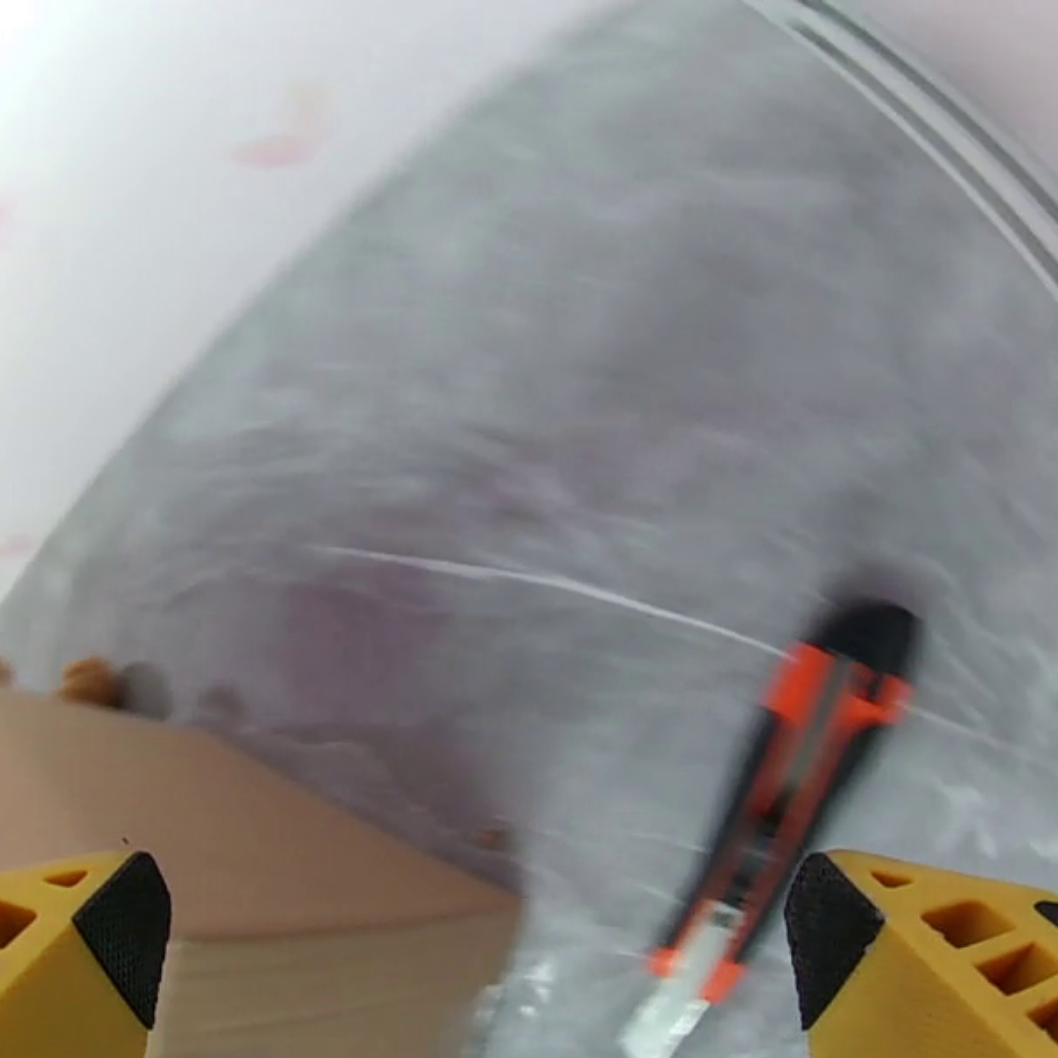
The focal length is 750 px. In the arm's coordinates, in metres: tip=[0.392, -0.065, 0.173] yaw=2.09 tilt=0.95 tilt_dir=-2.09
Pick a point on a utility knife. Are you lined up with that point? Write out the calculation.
Utility knife: pixel (807, 771)
Going straight down, the gripper lands at: (762, 807)
Gap right in the picture ≈ 0.015 m
Gap up in the picture ≈ 0.010 m
Picture right, in the arm's axes = (cos(yaw), sin(yaw)) = (cos(2.09), sin(2.09)) = (-0.496, 0.868)
Picture up, in the arm's axes = (-sin(yaw), cos(yaw)) = (-0.868, -0.496)
Move = gap right * picture right + gap up * picture up = 0.015 * (-0.496, 0.868) + 0.010 * (-0.868, -0.496) = (-0.016, 0.008) m
New position = tip + move = (0.392, -0.065) + (-0.016, 0.008) = (0.376, -0.057) m
Distance to move = sqrt((-0.016)^2 + 0.008^2) = 0.018 m
Lined up (within 0.02 m)? 0.018 < 0.02, so yes
